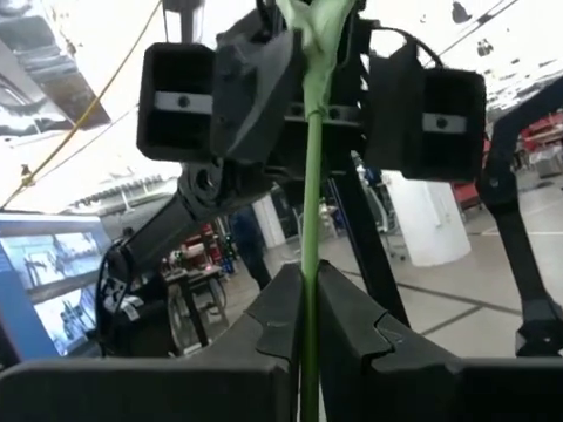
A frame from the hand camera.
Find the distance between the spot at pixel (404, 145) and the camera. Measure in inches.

8.0 inches.

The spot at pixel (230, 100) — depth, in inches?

7.0 inches.

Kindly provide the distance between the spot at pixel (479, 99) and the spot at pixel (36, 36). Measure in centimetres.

291.2 centimetres.

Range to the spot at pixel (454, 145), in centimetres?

21.2 centimetres.

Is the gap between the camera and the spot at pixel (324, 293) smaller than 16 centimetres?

Yes.

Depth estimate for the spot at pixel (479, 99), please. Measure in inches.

8.3 inches.

